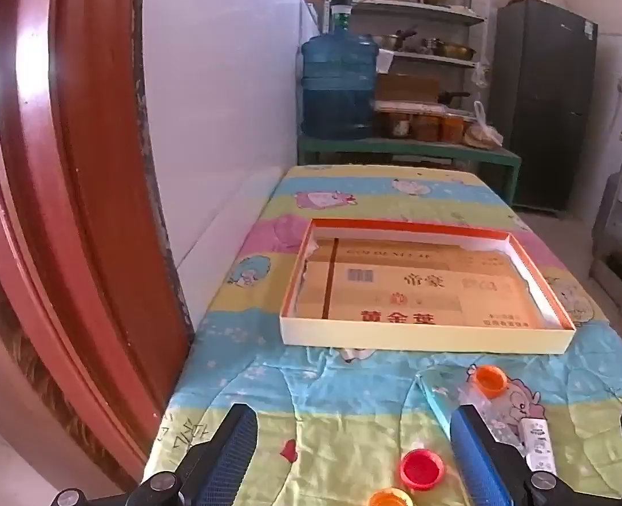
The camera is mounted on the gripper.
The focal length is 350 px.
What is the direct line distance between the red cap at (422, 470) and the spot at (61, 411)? 16.7 inches
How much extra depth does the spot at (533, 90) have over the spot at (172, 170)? 55.4 inches
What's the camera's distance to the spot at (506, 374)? 11.0 inches
